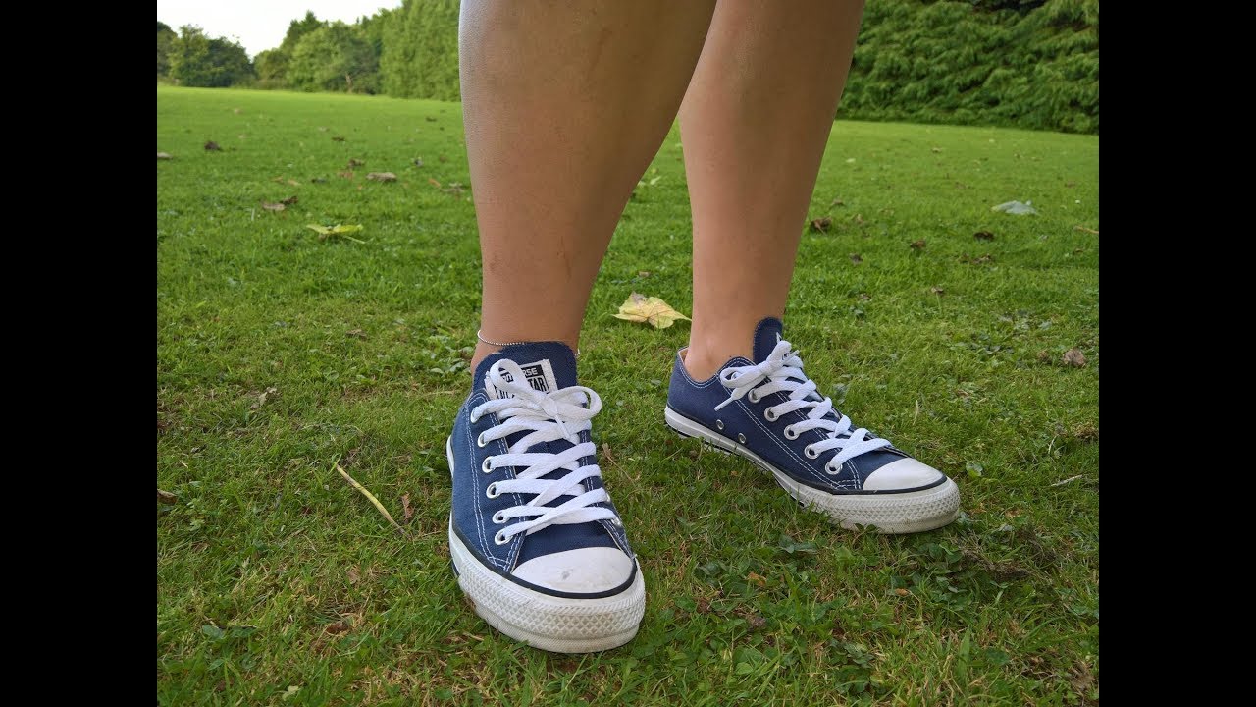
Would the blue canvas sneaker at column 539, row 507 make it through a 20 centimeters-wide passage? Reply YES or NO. YES.
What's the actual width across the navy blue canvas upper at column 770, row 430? 8.9 centimeters.
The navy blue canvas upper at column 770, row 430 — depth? 68.3 centimeters.
